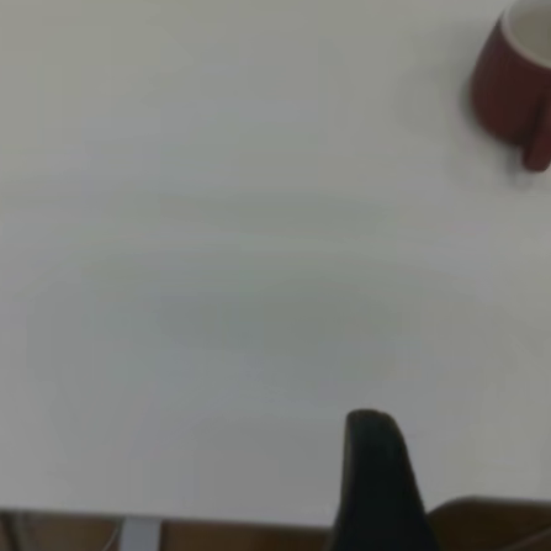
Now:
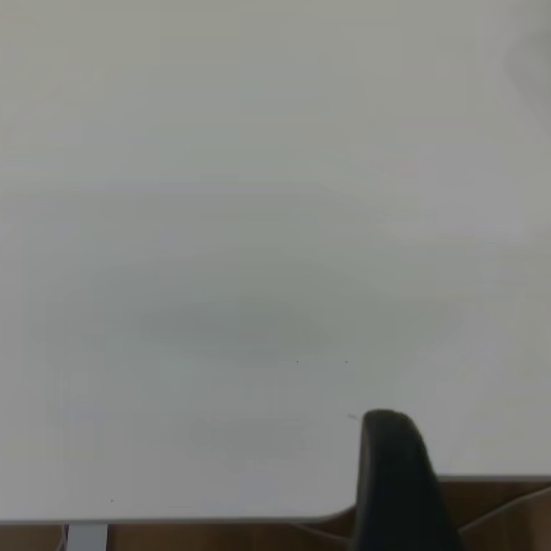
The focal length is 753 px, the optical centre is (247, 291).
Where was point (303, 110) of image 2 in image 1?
[377, 131]
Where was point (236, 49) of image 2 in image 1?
[313, 71]
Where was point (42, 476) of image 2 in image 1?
[116, 474]
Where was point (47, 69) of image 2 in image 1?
[132, 86]
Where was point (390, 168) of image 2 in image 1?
[460, 191]
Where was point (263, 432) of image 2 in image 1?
[326, 445]
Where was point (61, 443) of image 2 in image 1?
[134, 444]
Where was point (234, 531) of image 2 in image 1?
[283, 535]
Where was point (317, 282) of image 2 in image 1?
[384, 302]
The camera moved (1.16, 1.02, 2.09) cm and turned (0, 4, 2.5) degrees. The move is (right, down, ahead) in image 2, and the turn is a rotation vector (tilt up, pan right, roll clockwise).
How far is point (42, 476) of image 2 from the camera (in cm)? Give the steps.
In image 1: (116, 474)
Lens distortion: small
Without the rotation = (116, 474) rotated by (0, -4, -2.5) degrees = (69, 483)
Disparity in x = 69 - 42 = 27 px
Pixels from centre = 69 - 247 = -178 px
Depth = (focal length * move right - pixels from centre * move ahead) / disparity = (753 * 1.16 - (-178) * 2.09) / 27 = (873.48 - (-372.02)) / 27 = 1245.5 / 27 = 46.1 cm
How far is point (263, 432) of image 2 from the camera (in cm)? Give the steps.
In image 1: (326, 445)
Lens distortion: small
Without the rotation = (326, 445) rotated by (0, -4, -2.5) degrees = (280, 442)
Disparity in x = 280 - 263 = 17 px
Pixels from centre = 280 - 247 = 33 px
Depth = (focal length * move right - pixels from centre * move ahead) / disparity = (753 * 1.16 - 33 * 2.09) / 17 = (873.48 - 68.97) / 17 = 804.51 / 17 = 47.3 cm
